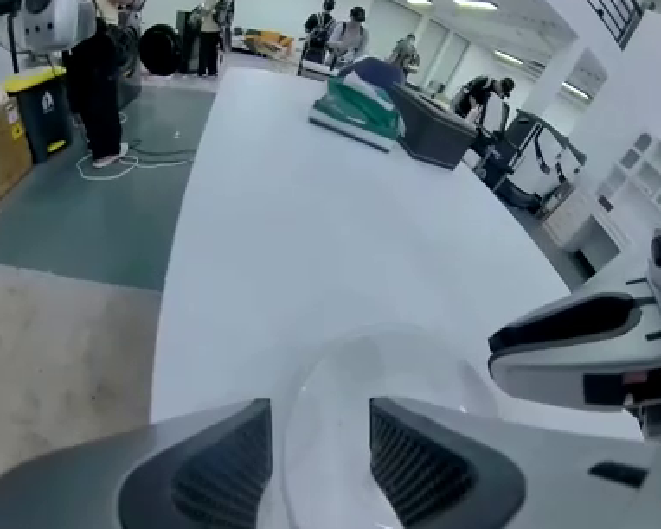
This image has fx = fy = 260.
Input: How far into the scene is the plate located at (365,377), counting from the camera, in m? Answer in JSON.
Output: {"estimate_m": 0.172}
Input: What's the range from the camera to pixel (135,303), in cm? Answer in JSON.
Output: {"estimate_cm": 79.8}
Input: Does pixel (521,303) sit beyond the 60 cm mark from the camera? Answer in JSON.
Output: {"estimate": false}
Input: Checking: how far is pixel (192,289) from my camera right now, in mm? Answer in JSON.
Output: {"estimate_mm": 173}
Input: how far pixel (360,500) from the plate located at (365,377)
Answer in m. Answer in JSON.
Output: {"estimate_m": 0.078}
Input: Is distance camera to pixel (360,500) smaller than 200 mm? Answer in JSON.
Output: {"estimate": true}
